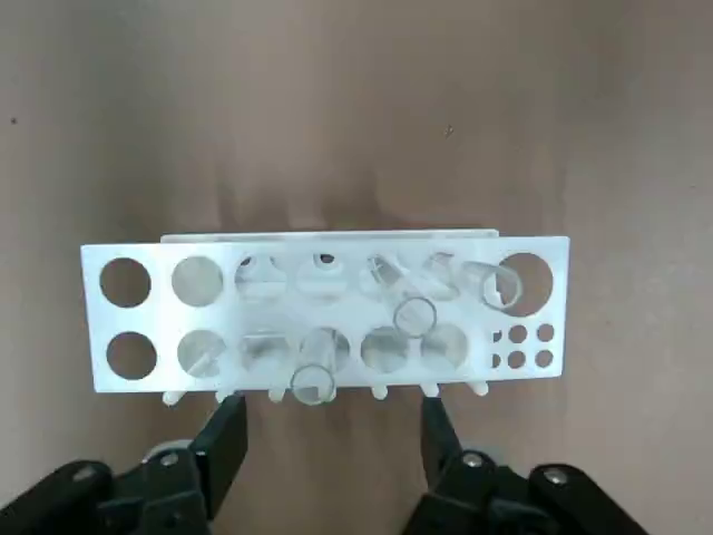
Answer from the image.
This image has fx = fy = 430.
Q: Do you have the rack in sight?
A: Yes.
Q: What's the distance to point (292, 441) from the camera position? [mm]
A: About 305 mm.
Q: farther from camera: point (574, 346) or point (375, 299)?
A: Point (574, 346).
